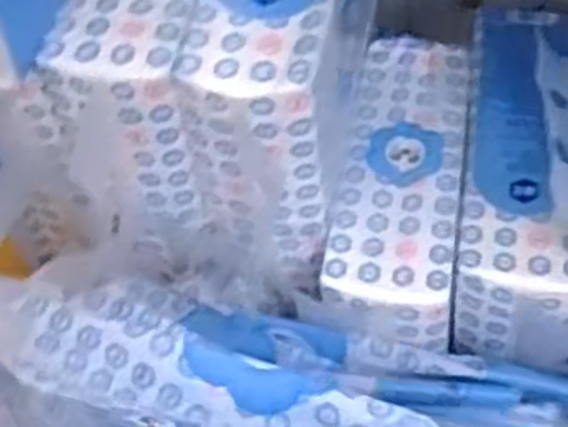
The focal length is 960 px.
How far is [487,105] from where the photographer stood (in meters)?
0.720

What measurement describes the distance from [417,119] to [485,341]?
169mm

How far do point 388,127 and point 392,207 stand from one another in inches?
2.91

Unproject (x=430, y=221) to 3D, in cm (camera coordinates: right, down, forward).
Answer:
(10.2, 0.4, 66.7)

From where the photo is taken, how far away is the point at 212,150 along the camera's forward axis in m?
0.608

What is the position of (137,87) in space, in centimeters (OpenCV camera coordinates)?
(-8.7, -7.6, 57.0)

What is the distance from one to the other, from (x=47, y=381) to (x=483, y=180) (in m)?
0.328

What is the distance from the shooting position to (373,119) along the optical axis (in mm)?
722

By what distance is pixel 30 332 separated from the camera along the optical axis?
1.921 ft

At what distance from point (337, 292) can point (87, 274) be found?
16.7 cm

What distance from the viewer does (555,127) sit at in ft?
2.002

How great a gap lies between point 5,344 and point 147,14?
21.8 cm

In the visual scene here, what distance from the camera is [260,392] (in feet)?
1.855

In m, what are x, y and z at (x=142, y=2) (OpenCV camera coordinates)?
(-0.089, -0.134, 0.597)

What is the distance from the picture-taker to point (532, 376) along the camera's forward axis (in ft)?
2.134

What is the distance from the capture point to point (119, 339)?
1.879ft

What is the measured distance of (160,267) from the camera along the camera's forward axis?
0.743 meters
